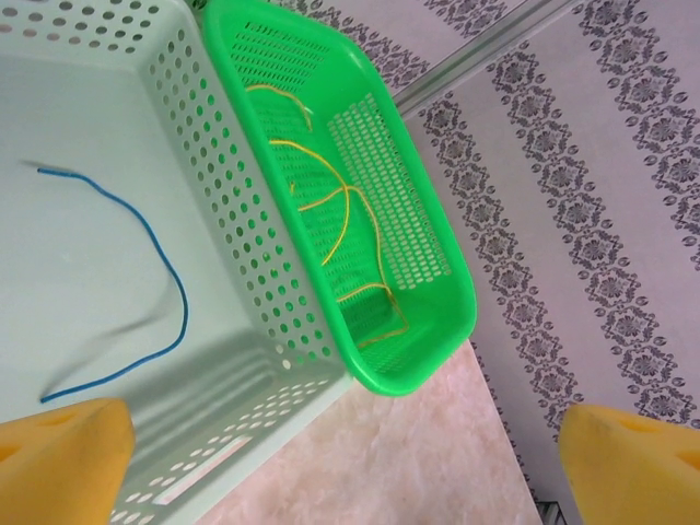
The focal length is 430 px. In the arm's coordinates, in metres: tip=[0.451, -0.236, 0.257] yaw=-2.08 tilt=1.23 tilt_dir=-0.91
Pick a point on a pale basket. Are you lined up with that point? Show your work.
Pale basket: at (240, 220)
Where the gripper would land, going straight down: (18, 497)
Offset right in the picture ≈ 0.069 m
Offset up in the picture ≈ 0.205 m
Picture right, in the arm's axes = (cos(yaw), sin(yaw)) = (cos(-2.08), sin(-2.08)) = (-0.487, -0.873)
Picture up, in the arm's axes = (-sin(yaw), cos(yaw)) = (0.873, -0.487)
Move = offset right · picture right + offset up · picture up = 0.069 · (-0.487, -0.873) + 0.205 · (0.873, -0.487) = (0.145, -0.160) m
New position = tip + move = (0.451, -0.236) + (0.145, -0.160) = (0.596, -0.396) m
Length of the move = √(0.145² + (-0.160)²) = 0.216 m
Lined up (within 0.02 m)? 0.216 ≥ 0.02, so no
